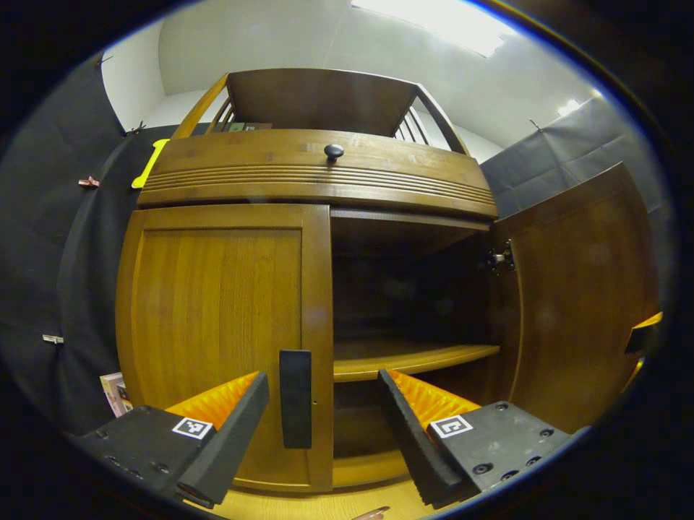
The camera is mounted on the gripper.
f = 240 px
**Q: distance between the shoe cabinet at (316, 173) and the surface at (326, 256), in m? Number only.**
0.126

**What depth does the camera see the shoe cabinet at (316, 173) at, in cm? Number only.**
27.7

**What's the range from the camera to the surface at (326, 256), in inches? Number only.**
9.9

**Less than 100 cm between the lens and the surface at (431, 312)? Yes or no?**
yes

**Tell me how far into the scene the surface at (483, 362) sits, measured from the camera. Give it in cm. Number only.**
31.6

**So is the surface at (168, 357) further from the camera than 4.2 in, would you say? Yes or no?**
yes

